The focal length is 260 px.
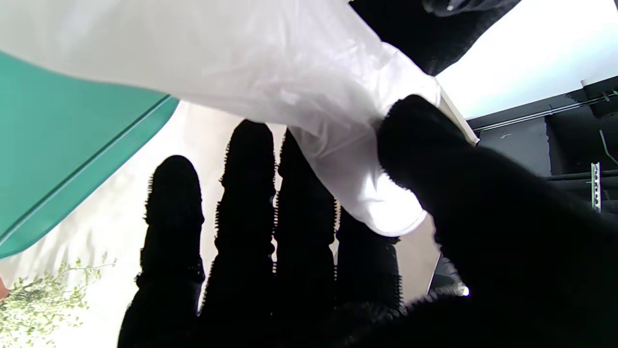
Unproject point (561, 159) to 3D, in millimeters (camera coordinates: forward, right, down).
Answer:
(2360, 2378, -123)

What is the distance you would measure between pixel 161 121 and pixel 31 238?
224mm

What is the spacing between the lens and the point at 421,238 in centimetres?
98.3

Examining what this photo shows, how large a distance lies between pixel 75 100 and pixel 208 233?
429 millimetres

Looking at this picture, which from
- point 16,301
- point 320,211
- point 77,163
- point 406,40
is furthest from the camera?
point 16,301

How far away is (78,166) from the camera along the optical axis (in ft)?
0.796

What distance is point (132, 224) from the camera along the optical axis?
1.818 ft

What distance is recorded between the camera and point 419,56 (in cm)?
15.2

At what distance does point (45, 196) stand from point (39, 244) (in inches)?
14.58

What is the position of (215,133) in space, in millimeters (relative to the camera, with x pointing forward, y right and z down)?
(660, -211, -98)

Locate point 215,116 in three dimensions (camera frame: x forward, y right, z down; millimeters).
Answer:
(665, -213, -143)

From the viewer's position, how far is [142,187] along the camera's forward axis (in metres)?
0.572

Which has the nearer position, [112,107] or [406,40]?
[406,40]

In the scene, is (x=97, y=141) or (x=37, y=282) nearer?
(x=97, y=141)

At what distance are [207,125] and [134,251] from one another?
12.67 inches

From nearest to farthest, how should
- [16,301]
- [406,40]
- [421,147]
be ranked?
1. [421,147]
2. [406,40]
3. [16,301]

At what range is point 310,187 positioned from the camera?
104 mm

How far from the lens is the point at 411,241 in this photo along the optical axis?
0.956m

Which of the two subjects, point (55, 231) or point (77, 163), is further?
point (55, 231)

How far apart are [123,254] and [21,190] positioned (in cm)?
37.8

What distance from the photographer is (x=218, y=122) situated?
66.7 cm

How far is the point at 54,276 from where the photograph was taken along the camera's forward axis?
479 mm

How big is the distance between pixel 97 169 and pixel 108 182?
191mm
